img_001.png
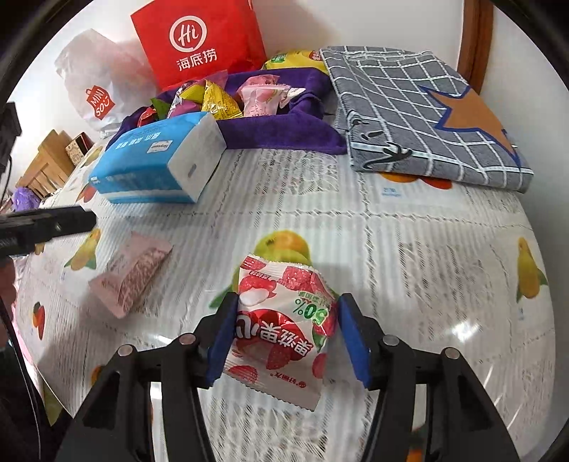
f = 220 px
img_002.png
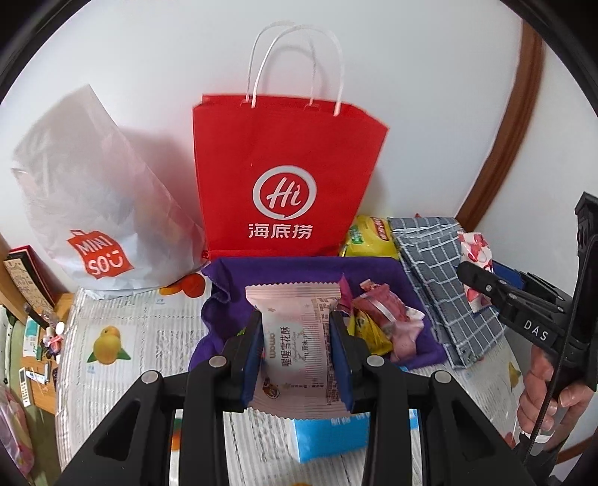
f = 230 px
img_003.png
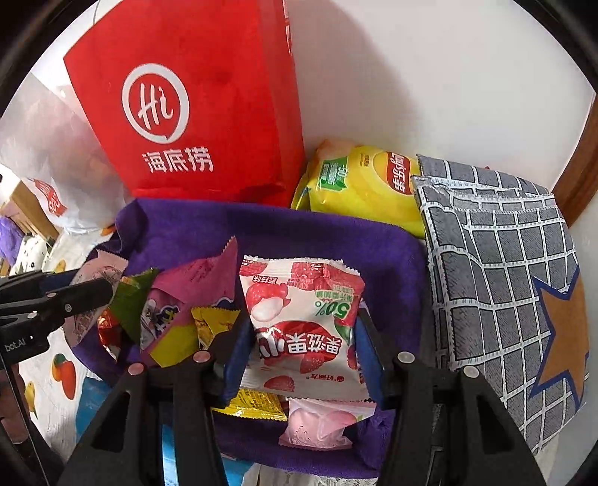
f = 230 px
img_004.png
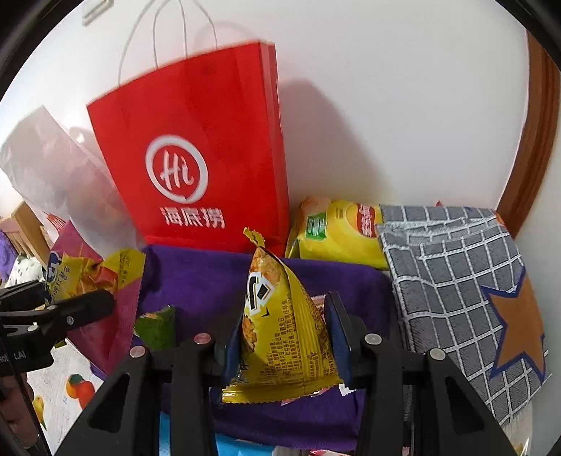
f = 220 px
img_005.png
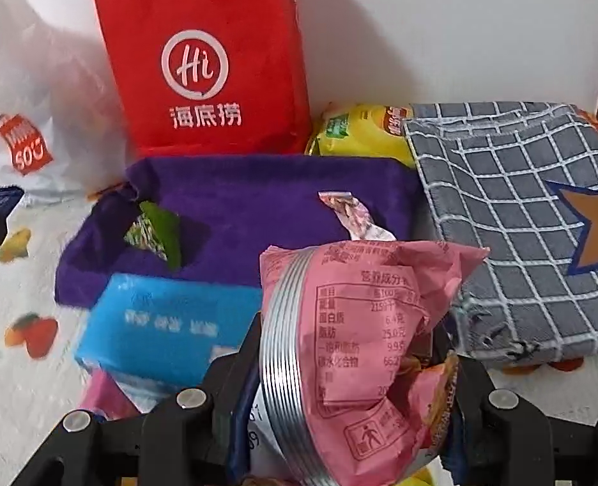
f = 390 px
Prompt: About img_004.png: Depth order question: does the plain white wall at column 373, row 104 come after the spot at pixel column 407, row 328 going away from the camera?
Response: Yes.

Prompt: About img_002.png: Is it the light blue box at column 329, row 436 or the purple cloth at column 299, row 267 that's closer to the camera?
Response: The light blue box.

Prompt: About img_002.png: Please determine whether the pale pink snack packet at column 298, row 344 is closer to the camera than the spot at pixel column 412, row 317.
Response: Yes.

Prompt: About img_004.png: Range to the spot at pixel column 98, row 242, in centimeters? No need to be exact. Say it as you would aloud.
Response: Twenty-seven centimetres.

